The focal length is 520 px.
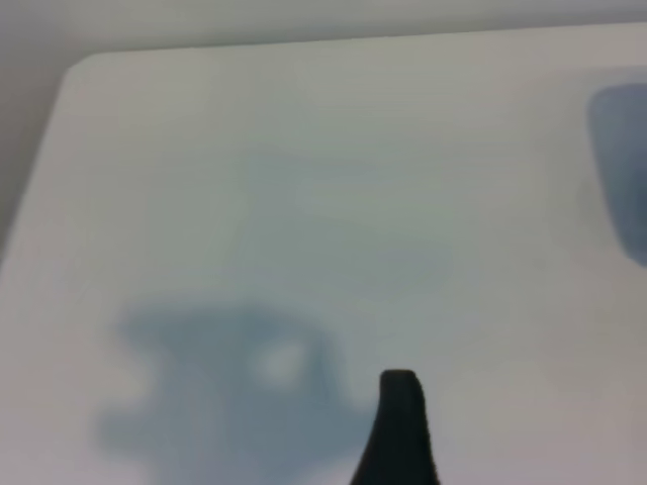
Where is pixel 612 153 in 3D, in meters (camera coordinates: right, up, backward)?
(0.250, 0.067, -0.466)

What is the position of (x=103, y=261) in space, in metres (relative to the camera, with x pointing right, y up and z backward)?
(-0.190, -0.027, -0.442)

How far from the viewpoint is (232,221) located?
0.448 m

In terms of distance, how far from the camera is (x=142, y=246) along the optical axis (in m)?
0.445

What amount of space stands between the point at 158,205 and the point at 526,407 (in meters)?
0.337

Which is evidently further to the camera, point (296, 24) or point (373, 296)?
point (296, 24)

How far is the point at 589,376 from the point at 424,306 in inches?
5.01

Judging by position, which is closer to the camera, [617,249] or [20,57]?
[617,249]

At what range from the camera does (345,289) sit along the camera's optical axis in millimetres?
419

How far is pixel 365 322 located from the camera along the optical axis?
0.408m

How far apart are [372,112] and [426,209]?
0.123 m

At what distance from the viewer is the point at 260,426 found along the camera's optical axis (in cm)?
38.2

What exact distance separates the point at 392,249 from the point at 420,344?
0.079 metres

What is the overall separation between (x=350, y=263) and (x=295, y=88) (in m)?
0.209

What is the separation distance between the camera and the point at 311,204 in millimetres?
451

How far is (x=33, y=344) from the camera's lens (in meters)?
0.409

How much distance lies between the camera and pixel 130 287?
0.430 meters

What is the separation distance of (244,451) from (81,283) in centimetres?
19.2

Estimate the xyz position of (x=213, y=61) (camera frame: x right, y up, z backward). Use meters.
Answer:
(-0.125, 0.181, -0.564)

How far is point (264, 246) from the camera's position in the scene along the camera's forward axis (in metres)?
0.438
